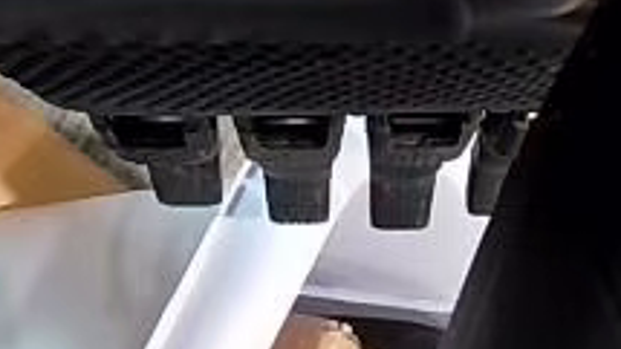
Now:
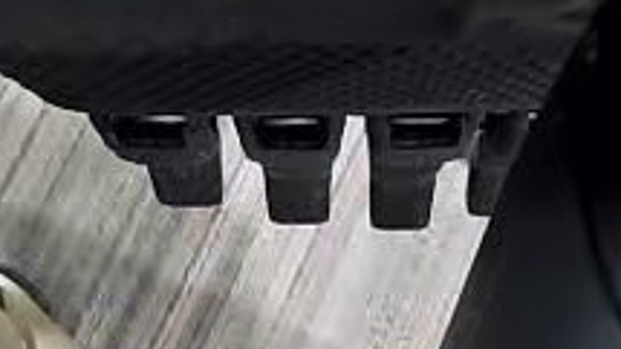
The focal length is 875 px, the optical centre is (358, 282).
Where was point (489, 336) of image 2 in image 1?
on the gripper
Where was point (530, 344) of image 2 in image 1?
on the gripper
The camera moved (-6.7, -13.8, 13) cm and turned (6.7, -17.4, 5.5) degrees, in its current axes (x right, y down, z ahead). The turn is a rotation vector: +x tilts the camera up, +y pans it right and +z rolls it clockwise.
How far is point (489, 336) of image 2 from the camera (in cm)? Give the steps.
Match in image 1: it moves with the camera, so can't triangulate
Estimated depth ≈ 7.9 cm
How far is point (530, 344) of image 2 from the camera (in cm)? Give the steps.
Match in image 1: it moves with the camera, so can't triangulate
Estimated depth ≈ 7.4 cm
